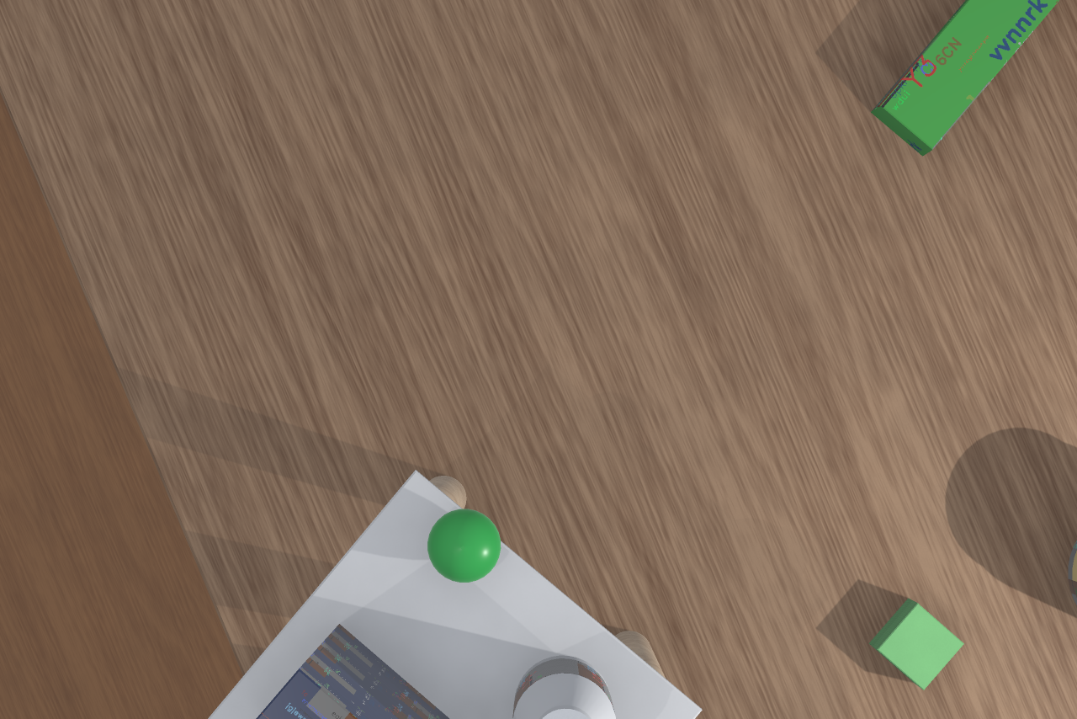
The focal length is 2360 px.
Question: How do the ball at (464,545) and the block at (916,643) compare, which is closer to the camera?
Answer: ball

Question: In terms of depth, which comes first from the camera: point (570,582) or point (3,126)?
Answer: point (570,582)

Question: Tell me the distance between the block at (916,643) and the ball at (464,545). Give it in feet. Number only.
Answer: 1.3

Question: Guess how far point (176,22) is from the lens. Give it in feet. Number only.
Answer: 5.0

